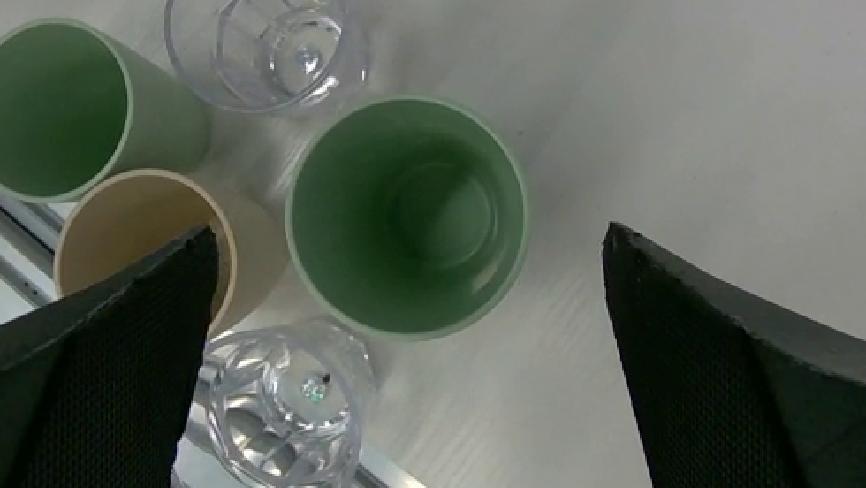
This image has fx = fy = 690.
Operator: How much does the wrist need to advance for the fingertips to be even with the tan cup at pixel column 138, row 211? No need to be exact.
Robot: 4 in
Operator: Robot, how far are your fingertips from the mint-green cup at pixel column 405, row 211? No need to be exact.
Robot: 9 in
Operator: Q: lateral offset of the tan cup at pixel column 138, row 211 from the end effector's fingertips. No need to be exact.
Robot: Left 5 in
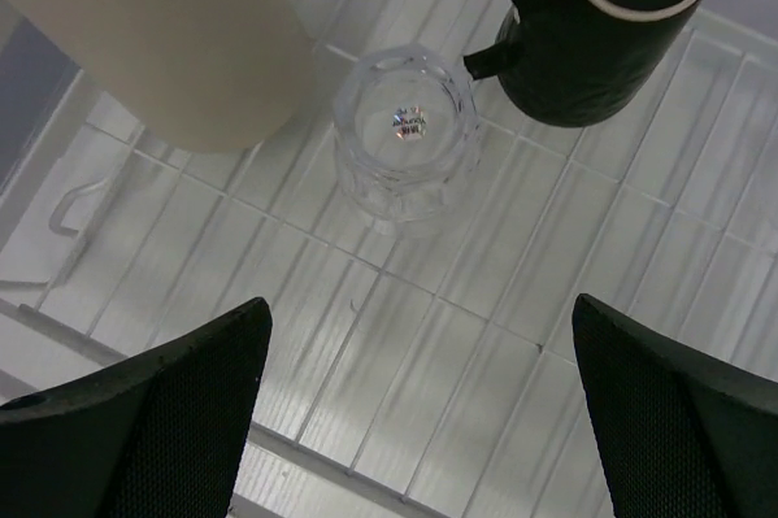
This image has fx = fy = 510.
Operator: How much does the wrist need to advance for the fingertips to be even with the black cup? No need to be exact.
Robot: 3 in
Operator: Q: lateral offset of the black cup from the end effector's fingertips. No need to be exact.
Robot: Right 2 in
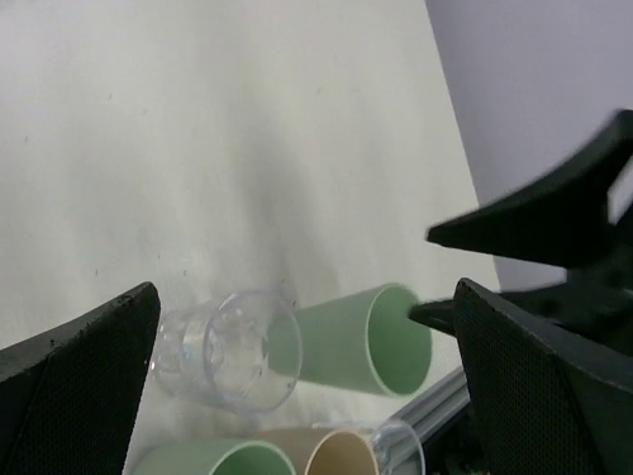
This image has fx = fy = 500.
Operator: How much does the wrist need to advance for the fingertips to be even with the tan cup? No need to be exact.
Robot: 1 in
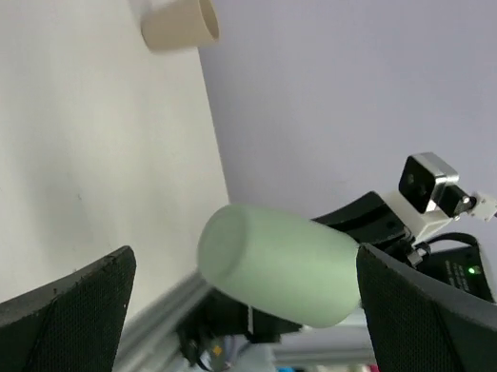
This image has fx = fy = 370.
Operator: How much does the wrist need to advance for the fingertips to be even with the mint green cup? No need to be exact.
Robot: 2 in
